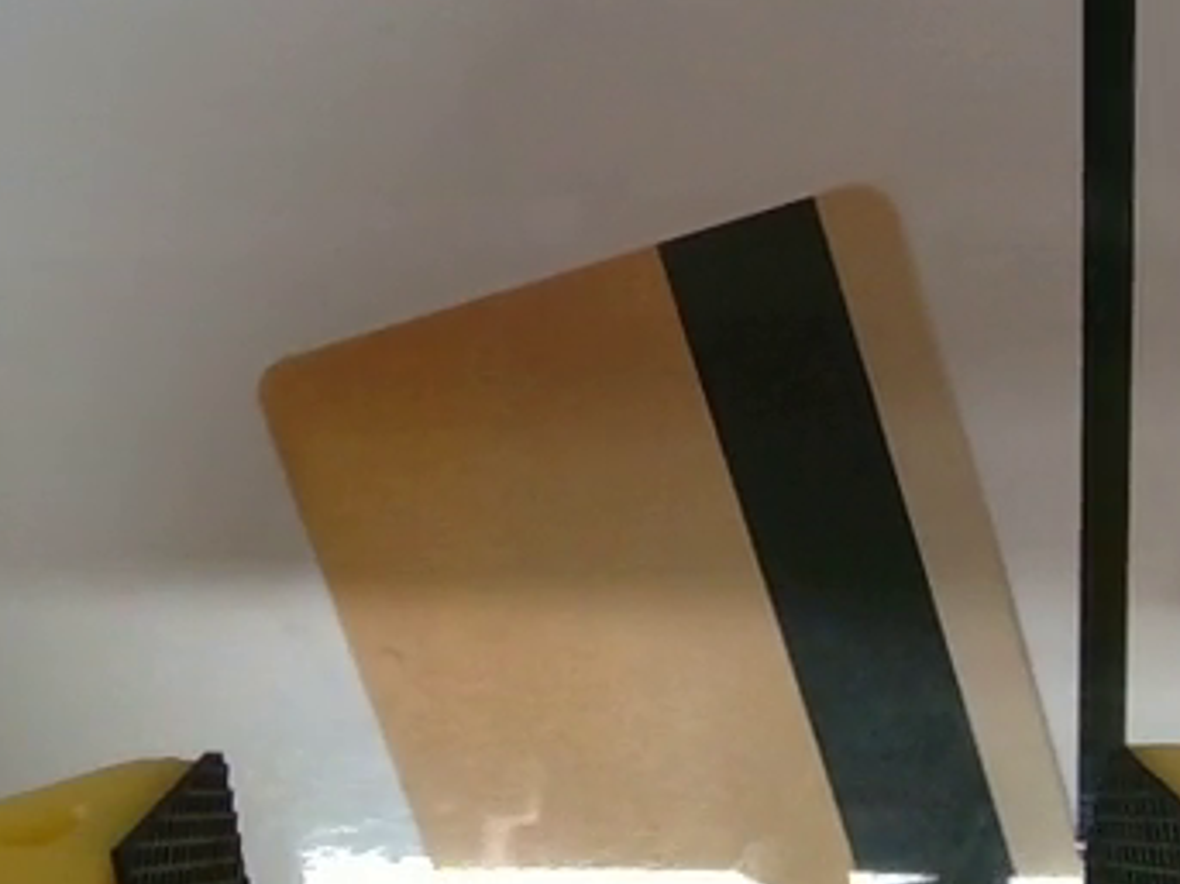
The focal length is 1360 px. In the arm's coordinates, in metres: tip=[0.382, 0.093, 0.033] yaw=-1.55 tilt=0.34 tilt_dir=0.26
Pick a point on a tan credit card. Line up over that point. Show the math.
Tan credit card: pixel (645, 507)
Spot straight below the gripper: (681, 696)
Offset right in the picture ≈ -0.003 m
Offset up in the picture ≈ 0.017 m
Picture right, in the arm's axes = (cos(yaw), sin(yaw)) = (cos(-1.55), sin(-1.55)) = (0.021, -1.000)
Picture up, in the arm's axes = (-sin(yaw), cos(yaw)) = (1.000, 0.021)
Move = offset right × picture right + offset up × picture up = -0.003 × (0.021, -1.000) + 0.017 × (1.000, 0.021) = (0.017, 0.003) m
Target = tip + move = (0.382, 0.093) + (0.017, 0.003) = (0.399, 0.096) m
Distance to move = √(0.017² + 0.003²) = 0.017 m
Already lined up (within 0.02 m)? 0.017 < 0.02, so yes
